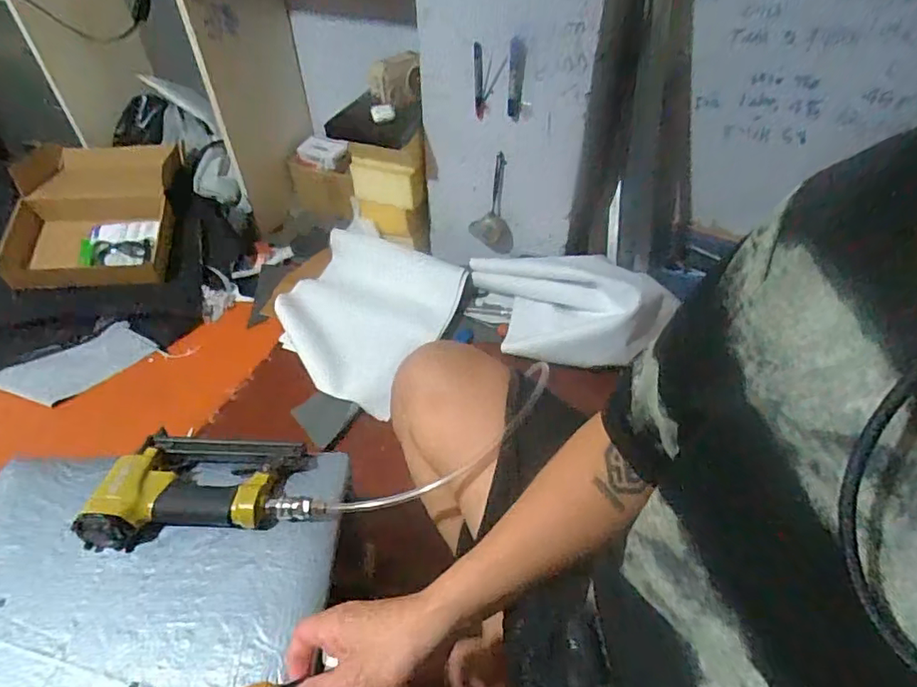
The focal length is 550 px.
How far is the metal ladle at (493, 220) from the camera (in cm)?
120.7
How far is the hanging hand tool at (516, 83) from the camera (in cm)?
105.6
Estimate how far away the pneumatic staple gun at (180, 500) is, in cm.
56.9
